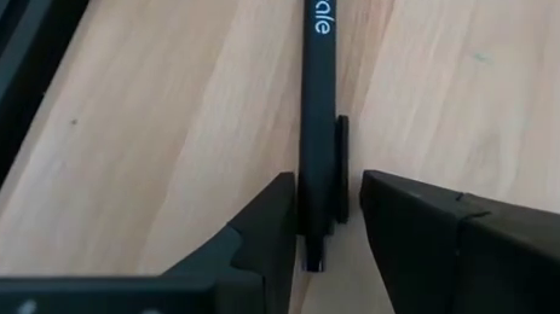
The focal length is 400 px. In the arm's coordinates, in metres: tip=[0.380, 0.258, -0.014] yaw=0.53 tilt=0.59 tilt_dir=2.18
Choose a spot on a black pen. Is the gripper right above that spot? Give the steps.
Black pen: pixel (320, 66)
Spot straight below the gripper: (336, 192)
Error right in the image ≈ -0.004 m
Error up in the image ≈ 0.034 m
Image right, in the arm's axes = (cos(yaw), sin(yaw)) = (cos(0.53), sin(0.53)) = (0.863, 0.506)
Image up, in the arm's axes = (-sin(yaw), cos(yaw)) = (-0.506, 0.863)
Move = error right * image right + error up * image up = -0.004 * (0.863, 0.506) + 0.034 * (-0.506, 0.863) = (-0.021, 0.027) m
New position = tip + move = (0.380, 0.258) + (-0.021, 0.027) = (0.359, 0.285) m
Length of the move = sqrt((-0.021)^2 + 0.027^2) = 0.034 m
Lined up (within 0.02 m)? 0.034 >= 0.02, so no
